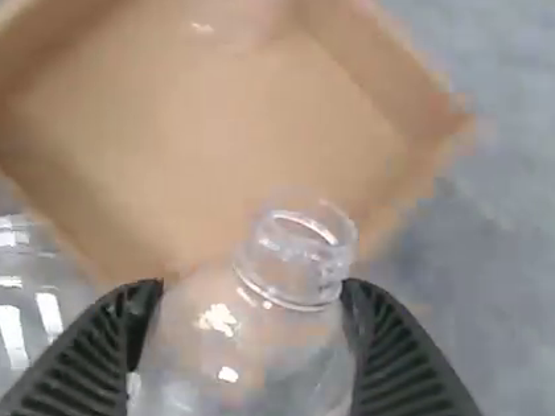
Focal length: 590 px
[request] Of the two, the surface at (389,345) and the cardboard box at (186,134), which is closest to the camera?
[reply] the surface at (389,345)
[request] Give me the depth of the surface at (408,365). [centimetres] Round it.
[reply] roughly 11 centimetres
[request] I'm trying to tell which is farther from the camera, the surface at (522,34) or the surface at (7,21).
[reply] the surface at (522,34)
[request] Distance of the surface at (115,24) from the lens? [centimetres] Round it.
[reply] roughly 32 centimetres
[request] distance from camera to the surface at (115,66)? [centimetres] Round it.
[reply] roughly 31 centimetres
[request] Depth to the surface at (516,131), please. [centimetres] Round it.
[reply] roughly 38 centimetres
